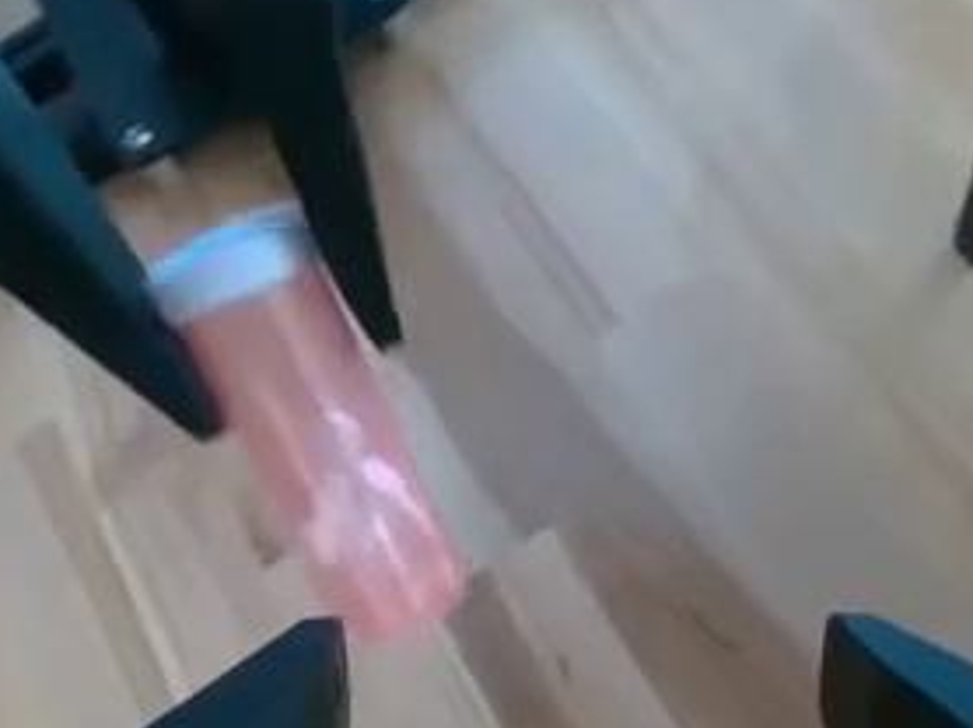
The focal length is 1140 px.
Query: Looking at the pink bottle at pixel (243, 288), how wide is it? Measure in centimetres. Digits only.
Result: 2.2
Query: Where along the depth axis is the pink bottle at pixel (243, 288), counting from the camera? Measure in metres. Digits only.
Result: 0.165
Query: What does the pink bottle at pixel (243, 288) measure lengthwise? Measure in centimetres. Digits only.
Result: 6.5
